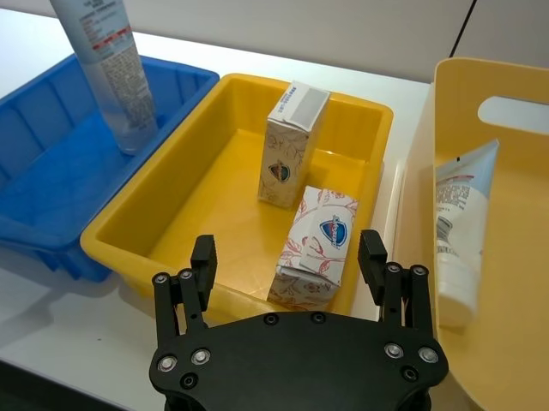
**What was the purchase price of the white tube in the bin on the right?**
The photo cannot show that.

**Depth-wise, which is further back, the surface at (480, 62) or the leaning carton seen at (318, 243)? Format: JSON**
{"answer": "surface at (480, 62)"}

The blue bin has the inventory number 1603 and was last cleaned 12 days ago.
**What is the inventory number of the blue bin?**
It is 1603.

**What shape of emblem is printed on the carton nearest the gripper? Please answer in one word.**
Shield

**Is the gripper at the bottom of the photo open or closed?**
The gripper is open.

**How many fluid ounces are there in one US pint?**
16 US fluid ounces.

